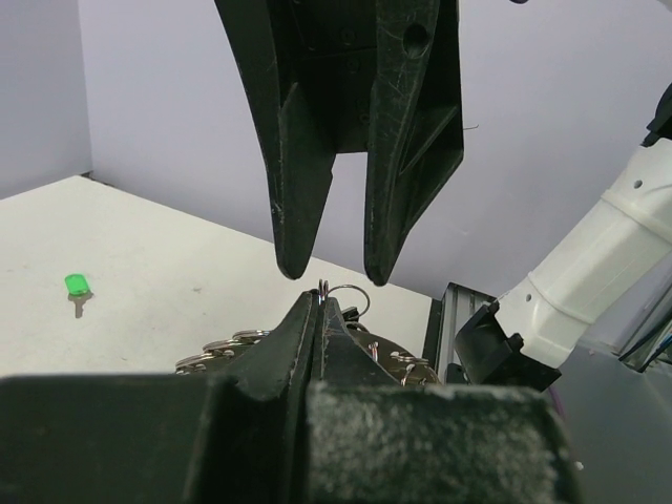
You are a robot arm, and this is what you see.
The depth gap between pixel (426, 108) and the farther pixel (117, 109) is 0.591 metres.
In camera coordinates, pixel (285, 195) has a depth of 0.153 metres.
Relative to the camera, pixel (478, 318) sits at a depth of 0.403 metres.
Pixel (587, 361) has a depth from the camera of 0.619 metres.
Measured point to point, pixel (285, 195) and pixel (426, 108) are 0.068 metres apart.
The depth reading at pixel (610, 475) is 0.450 metres.
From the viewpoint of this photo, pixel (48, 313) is 0.476 metres away.
